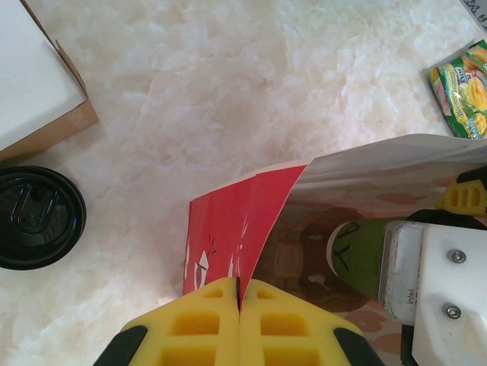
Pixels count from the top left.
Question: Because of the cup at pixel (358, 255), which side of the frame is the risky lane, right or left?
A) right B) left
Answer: A) right

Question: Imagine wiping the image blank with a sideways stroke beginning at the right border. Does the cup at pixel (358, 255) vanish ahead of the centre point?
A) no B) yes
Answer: B) yes

